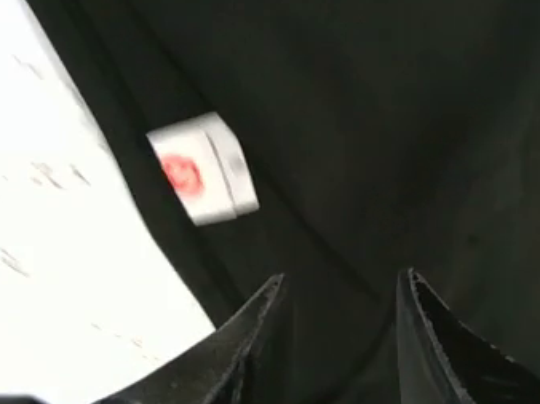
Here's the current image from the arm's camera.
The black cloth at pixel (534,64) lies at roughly 0.201 meters from the camera.
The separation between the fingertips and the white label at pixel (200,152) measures 0.074 meters.
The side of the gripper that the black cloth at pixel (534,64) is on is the right.
